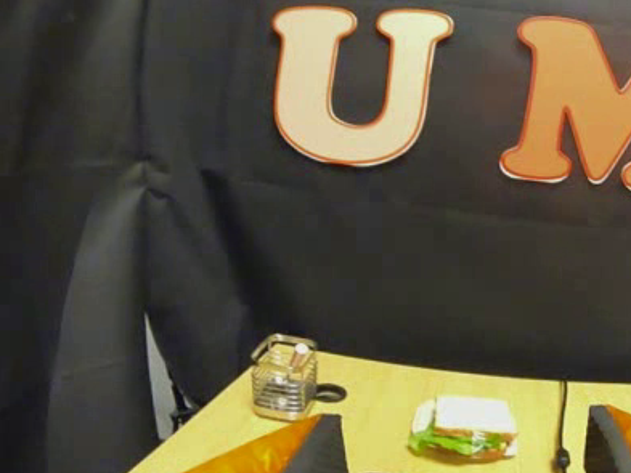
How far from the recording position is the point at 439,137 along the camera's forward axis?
2.851 ft

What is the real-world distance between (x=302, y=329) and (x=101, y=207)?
48.1 cm

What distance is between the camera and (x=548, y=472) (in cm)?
54.5

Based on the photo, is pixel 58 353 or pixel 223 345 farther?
pixel 223 345

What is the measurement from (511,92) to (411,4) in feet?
0.869

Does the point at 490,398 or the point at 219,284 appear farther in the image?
the point at 219,284

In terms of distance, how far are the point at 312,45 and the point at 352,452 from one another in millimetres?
788

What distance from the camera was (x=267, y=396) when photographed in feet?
2.232

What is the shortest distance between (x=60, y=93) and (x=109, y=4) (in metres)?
0.232

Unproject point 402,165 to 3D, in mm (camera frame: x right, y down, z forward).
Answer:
(154, -144, 904)

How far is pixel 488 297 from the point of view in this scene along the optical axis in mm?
891

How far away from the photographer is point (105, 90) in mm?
862

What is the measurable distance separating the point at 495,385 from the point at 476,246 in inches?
11.19

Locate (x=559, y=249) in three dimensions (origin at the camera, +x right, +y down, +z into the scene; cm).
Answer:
(42.3, 3.1, 82.5)

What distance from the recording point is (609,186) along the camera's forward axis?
2.526 feet

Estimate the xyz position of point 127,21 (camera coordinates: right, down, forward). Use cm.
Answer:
(-39.8, -45.4, 88.9)

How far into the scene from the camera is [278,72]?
95.5 cm

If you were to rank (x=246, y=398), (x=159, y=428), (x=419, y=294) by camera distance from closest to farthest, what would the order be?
(x=246, y=398) → (x=419, y=294) → (x=159, y=428)

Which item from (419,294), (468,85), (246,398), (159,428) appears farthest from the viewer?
(159,428)

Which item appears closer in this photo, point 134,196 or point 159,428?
point 134,196

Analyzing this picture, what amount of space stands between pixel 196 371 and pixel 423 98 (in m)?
0.831

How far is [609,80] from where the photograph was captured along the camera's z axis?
732mm

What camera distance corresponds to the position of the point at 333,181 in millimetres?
960
